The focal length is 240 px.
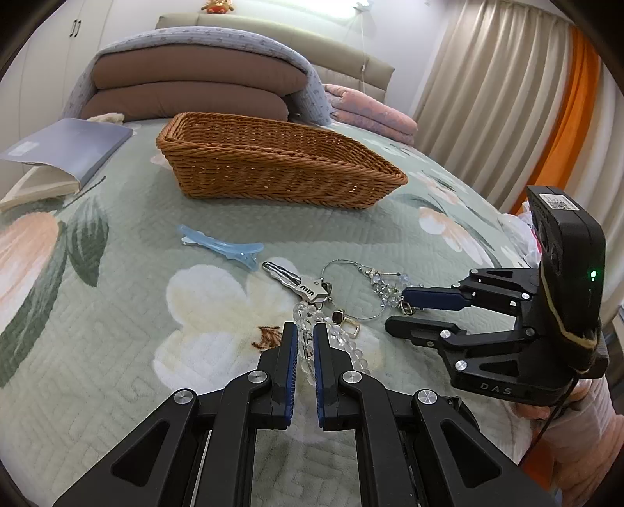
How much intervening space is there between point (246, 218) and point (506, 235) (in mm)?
789

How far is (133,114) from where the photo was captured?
1.314 feet

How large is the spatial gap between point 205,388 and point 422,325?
0.143m

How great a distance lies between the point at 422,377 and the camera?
145mm

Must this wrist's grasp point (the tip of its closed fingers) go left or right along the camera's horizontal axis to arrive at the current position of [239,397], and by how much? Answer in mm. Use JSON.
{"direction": "left", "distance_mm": 22}

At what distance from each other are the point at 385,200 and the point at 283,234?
0.220m

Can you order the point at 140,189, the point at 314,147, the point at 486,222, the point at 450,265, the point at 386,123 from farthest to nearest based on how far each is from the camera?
1. the point at 386,123
2. the point at 486,222
3. the point at 314,147
4. the point at 450,265
5. the point at 140,189

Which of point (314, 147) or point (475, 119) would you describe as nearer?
point (314, 147)

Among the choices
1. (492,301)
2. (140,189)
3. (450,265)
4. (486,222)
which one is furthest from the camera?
(486,222)

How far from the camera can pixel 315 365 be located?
0.305 feet

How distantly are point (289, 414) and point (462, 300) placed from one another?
6.31 inches

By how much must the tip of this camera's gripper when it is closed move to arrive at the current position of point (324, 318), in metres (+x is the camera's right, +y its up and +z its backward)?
(0.012, 0.000, -0.028)

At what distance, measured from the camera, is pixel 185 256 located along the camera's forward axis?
164mm

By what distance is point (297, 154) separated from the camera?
0.661 ft

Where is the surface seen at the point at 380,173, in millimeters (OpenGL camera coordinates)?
(80, 103, -242)

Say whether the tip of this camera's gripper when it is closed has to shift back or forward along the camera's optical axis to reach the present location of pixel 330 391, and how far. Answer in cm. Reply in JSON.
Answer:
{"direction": "back", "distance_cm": 5.4}

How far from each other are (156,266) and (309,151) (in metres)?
0.309

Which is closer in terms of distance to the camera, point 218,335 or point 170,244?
point 218,335

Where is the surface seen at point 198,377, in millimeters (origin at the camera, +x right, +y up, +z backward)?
(-57, -58, -107)

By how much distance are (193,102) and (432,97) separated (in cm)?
222.0

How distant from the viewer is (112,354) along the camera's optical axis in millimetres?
95

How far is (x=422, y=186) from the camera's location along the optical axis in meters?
0.548

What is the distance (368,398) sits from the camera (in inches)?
2.71

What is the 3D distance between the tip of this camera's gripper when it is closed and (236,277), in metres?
0.066

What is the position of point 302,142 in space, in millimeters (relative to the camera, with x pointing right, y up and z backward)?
(-8, 202, -355)

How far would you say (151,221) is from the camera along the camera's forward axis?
178 mm

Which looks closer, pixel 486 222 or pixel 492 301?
pixel 492 301
